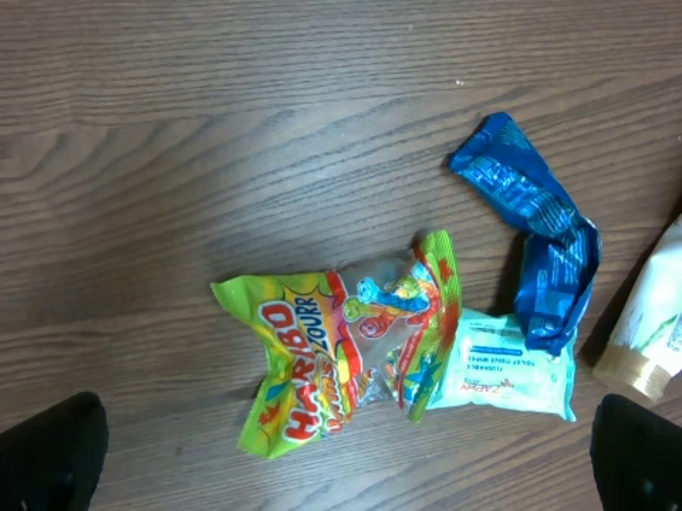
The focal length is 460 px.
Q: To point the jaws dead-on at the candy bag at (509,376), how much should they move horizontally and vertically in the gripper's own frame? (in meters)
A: 0.124m right, 0.157m down
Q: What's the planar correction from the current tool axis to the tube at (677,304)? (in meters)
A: 0.256m right, 0.114m down
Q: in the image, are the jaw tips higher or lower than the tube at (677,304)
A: lower
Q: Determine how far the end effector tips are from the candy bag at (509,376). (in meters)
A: about 0.280m
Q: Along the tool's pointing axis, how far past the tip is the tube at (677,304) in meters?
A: about 0.227m
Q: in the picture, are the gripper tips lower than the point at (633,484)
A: no
